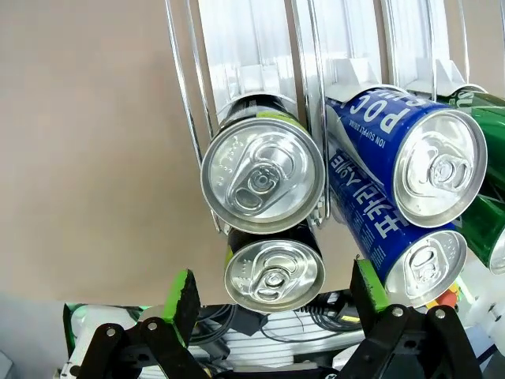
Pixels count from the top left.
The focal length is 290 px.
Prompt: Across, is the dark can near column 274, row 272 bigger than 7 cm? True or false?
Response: False

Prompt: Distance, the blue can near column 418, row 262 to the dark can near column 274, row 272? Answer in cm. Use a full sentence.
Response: From the blue can near column 418, row 262 to the dark can near column 274, row 272 it is 7.1 cm.

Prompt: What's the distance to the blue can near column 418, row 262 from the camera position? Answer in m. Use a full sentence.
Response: Seen from the camera, the blue can near column 418, row 262 lies at a depth of 0.117 m.

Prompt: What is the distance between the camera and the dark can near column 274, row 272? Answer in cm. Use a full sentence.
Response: The dark can near column 274, row 272 appears at a camera distance of 13.6 cm.

